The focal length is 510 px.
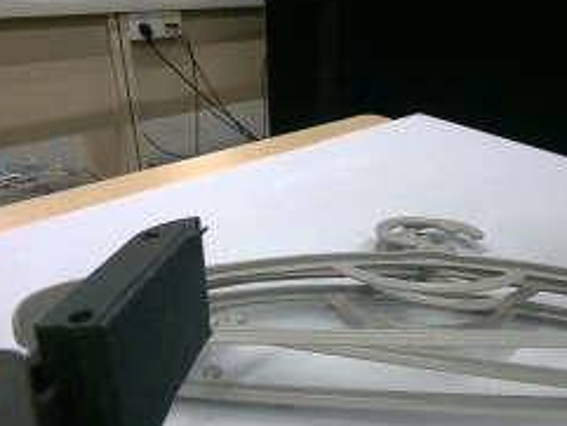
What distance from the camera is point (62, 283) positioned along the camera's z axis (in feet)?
1.201

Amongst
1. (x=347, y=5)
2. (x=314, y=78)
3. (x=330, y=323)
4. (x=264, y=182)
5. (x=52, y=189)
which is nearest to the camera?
(x=330, y=323)

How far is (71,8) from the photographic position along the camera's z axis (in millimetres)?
1455

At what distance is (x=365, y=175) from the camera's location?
0.531m

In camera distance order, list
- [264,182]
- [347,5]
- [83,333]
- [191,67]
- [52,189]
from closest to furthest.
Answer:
1. [83,333]
2. [264,182]
3. [347,5]
4. [191,67]
5. [52,189]

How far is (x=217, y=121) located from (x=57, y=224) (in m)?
1.514

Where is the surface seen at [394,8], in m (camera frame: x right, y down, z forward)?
(0.288, -0.532, 1.293)

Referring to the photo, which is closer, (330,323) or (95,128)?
(330,323)

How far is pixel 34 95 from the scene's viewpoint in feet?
5.048

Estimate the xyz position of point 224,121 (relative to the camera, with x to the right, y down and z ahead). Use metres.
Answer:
(-0.206, -0.336, 1.917)

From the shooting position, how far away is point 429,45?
123.5cm

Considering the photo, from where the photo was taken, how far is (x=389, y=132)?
2.126 ft

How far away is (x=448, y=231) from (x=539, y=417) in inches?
7.29

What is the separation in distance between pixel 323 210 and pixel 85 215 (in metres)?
0.201

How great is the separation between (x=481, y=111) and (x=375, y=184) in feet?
2.566

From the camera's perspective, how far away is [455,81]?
3.932ft

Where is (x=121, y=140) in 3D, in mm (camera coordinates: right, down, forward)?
(-517, -238, 1754)

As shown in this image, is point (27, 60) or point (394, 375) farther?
point (27, 60)

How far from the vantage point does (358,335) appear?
0.891ft

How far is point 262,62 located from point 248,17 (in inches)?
6.48

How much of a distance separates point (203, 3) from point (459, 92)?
88.1 cm

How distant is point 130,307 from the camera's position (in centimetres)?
7.8

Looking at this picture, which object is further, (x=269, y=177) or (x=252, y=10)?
(x=252, y=10)
